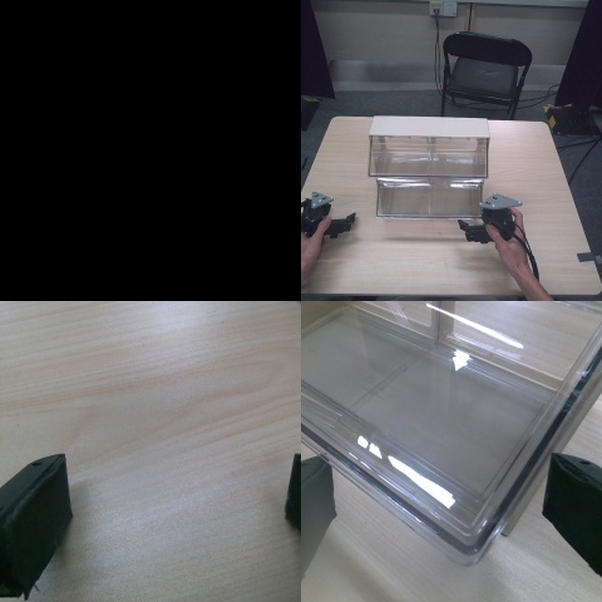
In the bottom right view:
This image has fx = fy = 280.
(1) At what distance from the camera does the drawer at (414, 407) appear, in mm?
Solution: 208
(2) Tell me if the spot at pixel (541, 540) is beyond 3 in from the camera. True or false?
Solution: true
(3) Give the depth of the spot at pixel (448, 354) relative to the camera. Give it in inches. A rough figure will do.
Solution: 10
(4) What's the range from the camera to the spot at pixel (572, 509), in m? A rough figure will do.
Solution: 0.09
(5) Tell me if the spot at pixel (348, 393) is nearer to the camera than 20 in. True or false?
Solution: true
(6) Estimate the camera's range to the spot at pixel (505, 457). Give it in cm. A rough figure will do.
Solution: 19
